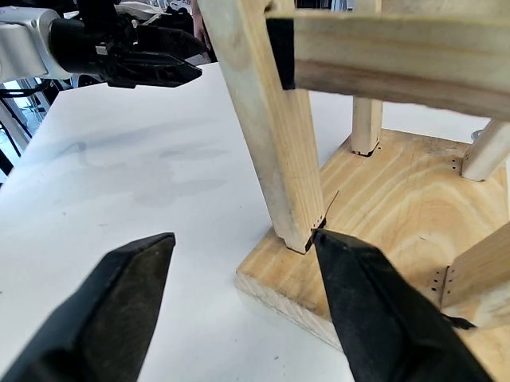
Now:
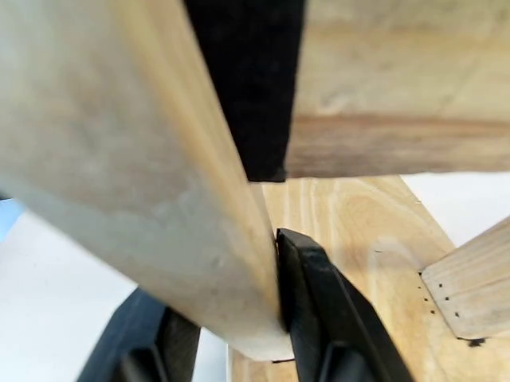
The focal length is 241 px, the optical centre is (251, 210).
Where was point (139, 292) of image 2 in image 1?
on the gripper
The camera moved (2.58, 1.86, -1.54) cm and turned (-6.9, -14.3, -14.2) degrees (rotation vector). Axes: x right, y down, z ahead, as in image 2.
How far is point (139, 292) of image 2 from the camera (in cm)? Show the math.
In image 1: it moves with the camera, so can't triangulate
Estimated depth ≈ 6.4 cm
